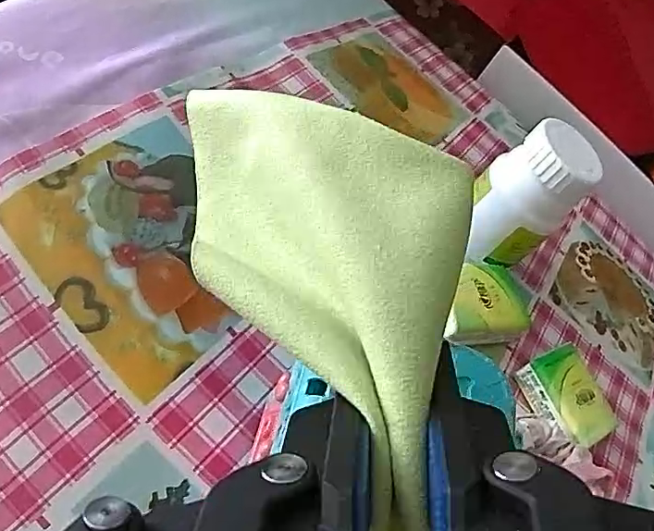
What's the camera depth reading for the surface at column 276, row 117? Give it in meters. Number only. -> 0.111
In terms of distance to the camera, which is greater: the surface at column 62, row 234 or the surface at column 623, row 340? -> surface at column 623, row 340
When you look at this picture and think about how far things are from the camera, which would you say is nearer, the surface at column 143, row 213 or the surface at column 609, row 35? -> surface at column 143, row 213
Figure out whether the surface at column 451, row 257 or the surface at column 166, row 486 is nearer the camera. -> surface at column 451, row 257
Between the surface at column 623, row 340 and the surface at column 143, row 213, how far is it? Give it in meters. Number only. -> 0.347
